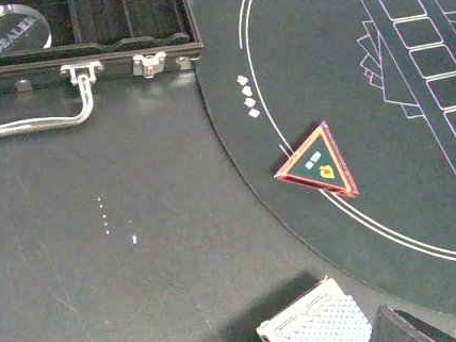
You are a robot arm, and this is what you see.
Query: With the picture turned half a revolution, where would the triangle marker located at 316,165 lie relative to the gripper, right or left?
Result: Left.
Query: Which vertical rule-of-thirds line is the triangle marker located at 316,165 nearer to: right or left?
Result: Right.
